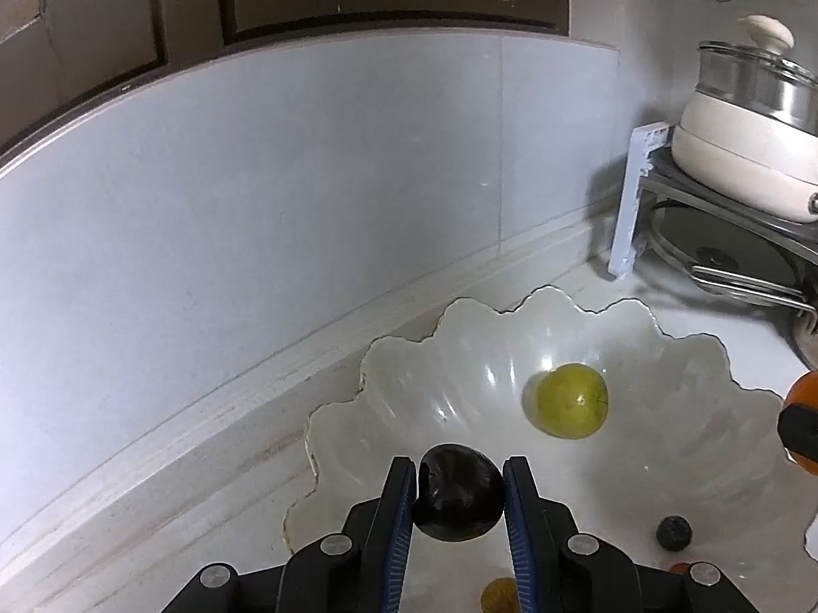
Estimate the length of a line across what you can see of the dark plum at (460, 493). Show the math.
Physical span ≈ 2.8 cm
Opposite edges: (453, 542), (467, 447)
Span in pixels = √((467 − 453)² + (542 − 447)²) = 96 px
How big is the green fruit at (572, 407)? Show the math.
Physical span ≈ 4.7 cm
Opposite edges: (572, 363), (572, 438)
Span in pixels = 438 − 363 = 75 px
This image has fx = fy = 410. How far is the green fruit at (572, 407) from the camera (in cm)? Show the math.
Distance = focal length × physical span ÷ span in pixels = 410 × 4.7 ÷ 75 = 25.7 cm
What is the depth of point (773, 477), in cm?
18.3
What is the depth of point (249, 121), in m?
0.161
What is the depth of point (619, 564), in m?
0.069
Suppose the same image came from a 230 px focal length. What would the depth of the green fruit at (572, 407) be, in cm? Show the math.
Distance = focal length × physical span ÷ span in pixels = 230 × 4.7 ÷ 75 = 14.4 cm
